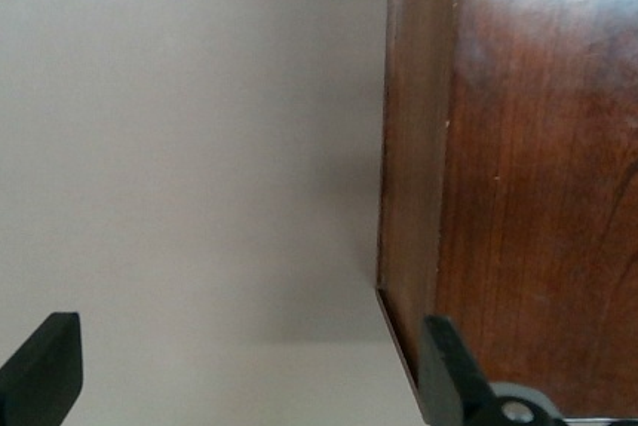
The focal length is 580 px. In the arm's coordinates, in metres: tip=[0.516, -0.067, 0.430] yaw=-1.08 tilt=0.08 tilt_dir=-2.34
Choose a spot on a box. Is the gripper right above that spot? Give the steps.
Box: pixel (579, 181)
Spot straight below the gripper: (266, 119)
Offset right in the image ~ 0.218 m
Offset up in the image ~ -0.017 m
Image right, in the arm's axes = (cos(yaw), sin(yaw)) = (cos(-1.08), sin(-1.08)) = (0.471, -0.882)
Image up, in the arm's axes = (-sin(yaw), cos(yaw)) = (0.882, 0.471)
Move = offset right * image right + offset up * image up = 0.218 * (0.471, -0.882) + (-0.017) * (0.882, 0.471) = (0.088, -0.200) m
New position = tip + move = (0.516, -0.067) + (0.088, -0.200) = (0.604, -0.267) m
Distance to move = sqrt(0.088**2 + (-0.200)**2) = 0.219 m
Lined up (within 0.02 m)? 0.219 >= 0.02, so no
